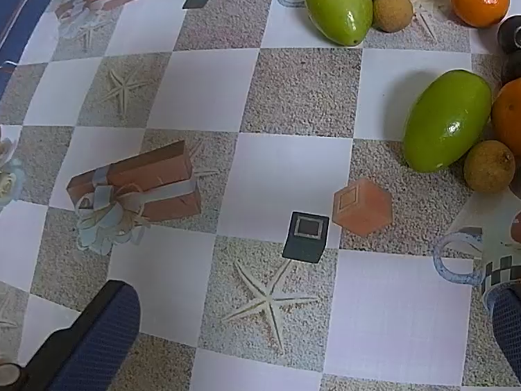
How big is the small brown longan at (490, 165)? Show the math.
Actual size ≈ 2.6 cm
Edges: (490, 139), (490, 194)
Size in the image = 194 - 139 = 55 px
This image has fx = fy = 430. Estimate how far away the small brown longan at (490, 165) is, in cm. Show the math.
Depth = focal length · actual size / size in the image = 430 · 2.6 / 55 = 20.3 cm
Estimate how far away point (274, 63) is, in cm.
26.1
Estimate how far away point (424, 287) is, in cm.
19.1
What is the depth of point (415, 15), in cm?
25.6
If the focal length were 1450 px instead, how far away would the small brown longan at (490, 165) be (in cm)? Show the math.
Depth = focal length · actual size / size in the image = 1450 · 2.6 / 55 = 68.5 cm
